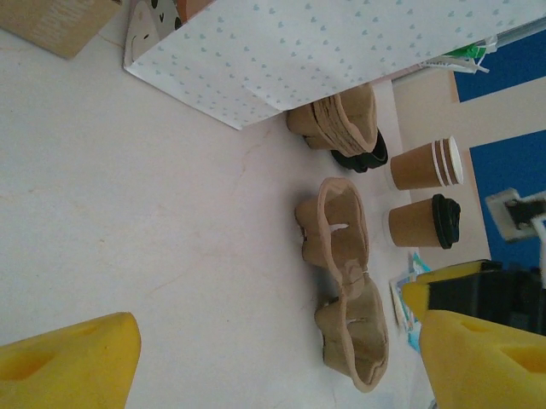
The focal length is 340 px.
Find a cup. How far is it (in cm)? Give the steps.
Position in the image: (425, 223)
Opposite edges: (420, 246), (422, 201)
Apparent span = √((422 − 420)² + (246 − 201)²) = 45 px
Real span ≈ 7.3 cm
Distance = focal length × real span / apparent span = 340 × 7.3 / 45 = 55.2 cm
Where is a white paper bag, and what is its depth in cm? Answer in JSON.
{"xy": [247, 61], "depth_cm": 21.4}
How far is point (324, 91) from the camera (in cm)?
24.7
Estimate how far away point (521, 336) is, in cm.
7.3
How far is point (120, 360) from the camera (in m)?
0.084
